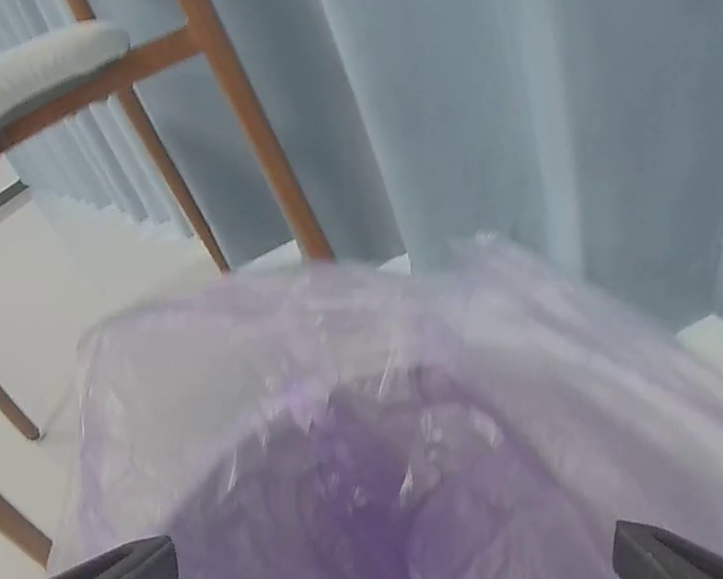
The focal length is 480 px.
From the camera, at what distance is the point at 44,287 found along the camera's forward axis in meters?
1.16

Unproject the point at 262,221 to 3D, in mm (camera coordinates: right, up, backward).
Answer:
(-159, 109, -760)

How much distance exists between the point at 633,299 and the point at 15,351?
3.837ft

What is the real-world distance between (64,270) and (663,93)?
4.487 feet

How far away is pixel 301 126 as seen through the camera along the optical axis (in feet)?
1.76

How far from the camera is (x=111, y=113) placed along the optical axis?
94.5 centimetres

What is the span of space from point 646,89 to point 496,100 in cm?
14.5

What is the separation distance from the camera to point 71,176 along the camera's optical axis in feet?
5.24

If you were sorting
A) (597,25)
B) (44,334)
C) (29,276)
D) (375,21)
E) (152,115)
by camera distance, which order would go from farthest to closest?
(29,276) > (44,334) > (152,115) > (375,21) > (597,25)

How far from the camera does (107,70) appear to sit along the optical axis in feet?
1.26

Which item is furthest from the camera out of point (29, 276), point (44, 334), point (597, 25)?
point (29, 276)

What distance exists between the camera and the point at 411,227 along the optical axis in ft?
1.53

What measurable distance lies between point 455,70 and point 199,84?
39.6cm

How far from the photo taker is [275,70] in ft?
1.63

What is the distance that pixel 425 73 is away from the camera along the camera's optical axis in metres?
0.38

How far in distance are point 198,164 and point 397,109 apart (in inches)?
15.89

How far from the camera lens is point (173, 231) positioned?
1.08m

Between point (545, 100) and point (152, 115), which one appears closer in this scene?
point (545, 100)

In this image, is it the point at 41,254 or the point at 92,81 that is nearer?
the point at 92,81

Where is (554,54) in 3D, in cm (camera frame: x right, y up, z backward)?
(11.4, 14.2, -25.6)

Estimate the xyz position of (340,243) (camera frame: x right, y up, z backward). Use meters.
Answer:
(-0.029, 0.061, -0.638)

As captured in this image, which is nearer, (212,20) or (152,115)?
(212,20)

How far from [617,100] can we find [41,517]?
0.78 m
